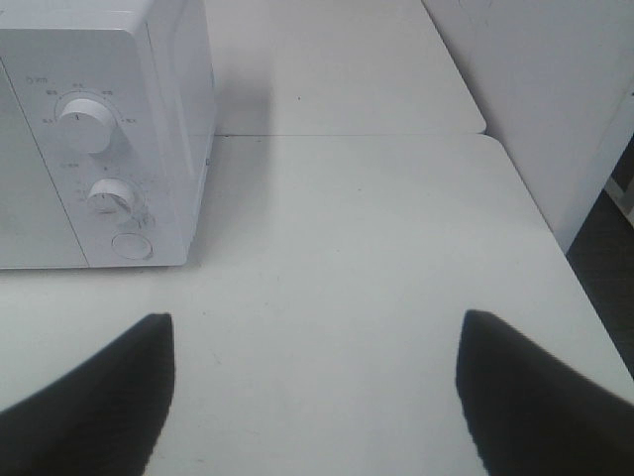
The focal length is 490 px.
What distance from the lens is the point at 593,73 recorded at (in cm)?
49.1

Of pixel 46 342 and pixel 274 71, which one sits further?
pixel 274 71

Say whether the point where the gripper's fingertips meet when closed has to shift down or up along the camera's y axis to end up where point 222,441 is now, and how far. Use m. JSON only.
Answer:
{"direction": "down", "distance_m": 0.141}

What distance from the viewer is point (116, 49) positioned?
1.099ft

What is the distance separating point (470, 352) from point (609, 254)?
1.631 metres

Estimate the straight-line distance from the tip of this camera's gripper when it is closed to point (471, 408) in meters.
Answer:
0.038

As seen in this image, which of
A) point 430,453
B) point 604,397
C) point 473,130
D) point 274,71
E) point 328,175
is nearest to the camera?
point 604,397

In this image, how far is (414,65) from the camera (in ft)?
2.763

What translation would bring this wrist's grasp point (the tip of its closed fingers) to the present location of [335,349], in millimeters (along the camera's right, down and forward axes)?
(16, 86, 324)

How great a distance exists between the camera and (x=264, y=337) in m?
0.451

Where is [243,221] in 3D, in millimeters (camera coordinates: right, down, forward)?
(-83, 3, 559)

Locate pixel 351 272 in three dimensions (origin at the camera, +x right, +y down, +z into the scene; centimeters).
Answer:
(3.6, 5.5, 51.1)

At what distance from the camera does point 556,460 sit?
0.260 feet

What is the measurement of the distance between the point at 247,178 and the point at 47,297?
0.252 metres

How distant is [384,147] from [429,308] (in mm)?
267

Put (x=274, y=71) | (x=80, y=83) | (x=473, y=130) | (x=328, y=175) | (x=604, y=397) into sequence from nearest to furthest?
(x=604, y=397)
(x=80, y=83)
(x=328, y=175)
(x=473, y=130)
(x=274, y=71)

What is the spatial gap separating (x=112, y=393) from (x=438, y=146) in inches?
25.10

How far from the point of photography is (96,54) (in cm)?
33.6

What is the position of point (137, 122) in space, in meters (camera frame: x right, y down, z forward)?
(-0.135, -0.072, 0.374)

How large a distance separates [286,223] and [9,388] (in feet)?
0.972

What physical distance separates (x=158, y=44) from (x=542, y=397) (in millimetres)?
378

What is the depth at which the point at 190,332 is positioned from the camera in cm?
45.3

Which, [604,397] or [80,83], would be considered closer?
[604,397]

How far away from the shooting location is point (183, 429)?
39.0 cm

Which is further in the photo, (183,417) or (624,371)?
(624,371)

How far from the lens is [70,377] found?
8.4 cm

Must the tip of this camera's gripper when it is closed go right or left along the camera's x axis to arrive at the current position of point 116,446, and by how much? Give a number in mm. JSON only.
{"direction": "left", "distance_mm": 35}
